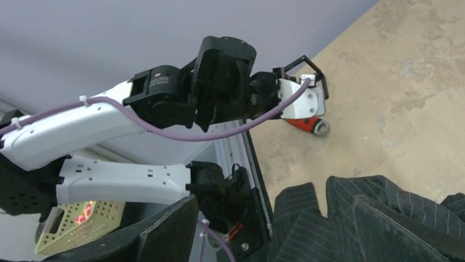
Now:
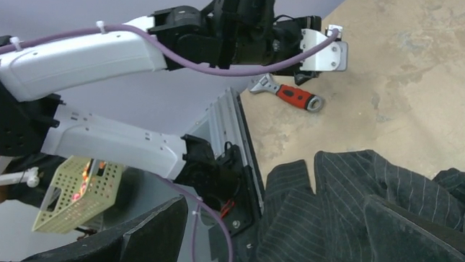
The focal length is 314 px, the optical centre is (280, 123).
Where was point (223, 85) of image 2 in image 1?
hidden
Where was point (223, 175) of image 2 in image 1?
[231, 198]
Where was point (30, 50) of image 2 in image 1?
moved
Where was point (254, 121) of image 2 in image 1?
[260, 144]
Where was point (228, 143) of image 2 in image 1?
[235, 165]
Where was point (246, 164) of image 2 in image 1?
[253, 186]
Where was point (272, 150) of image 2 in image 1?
[279, 173]
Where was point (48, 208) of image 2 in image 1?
[51, 230]
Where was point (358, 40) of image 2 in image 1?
[362, 66]
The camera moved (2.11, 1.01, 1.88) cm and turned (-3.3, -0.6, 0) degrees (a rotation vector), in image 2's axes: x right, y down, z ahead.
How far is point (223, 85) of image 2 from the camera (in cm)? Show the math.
Match in image 1: hidden, so can't triangulate
Estimated depth: about 83.0 cm
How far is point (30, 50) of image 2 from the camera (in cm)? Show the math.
Match in image 1: it moved, so can't triangulate
Estimated depth: about 36.7 cm
